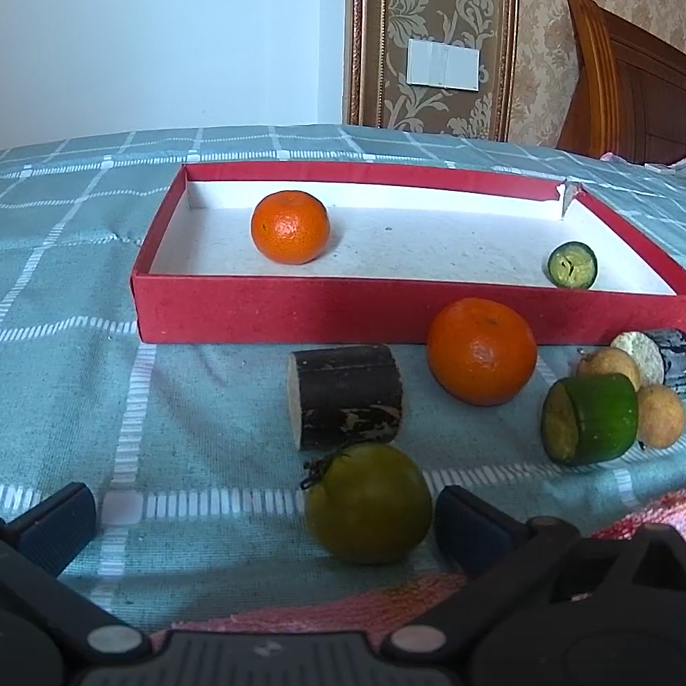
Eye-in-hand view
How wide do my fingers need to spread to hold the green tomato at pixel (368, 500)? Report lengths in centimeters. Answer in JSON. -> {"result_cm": 3.4}
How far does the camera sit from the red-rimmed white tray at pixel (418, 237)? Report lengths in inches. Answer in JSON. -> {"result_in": 12.7}
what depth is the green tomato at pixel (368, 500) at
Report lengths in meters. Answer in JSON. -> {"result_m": 0.125}
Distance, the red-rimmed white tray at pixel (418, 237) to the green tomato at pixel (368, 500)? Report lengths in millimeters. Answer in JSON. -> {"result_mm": 242}
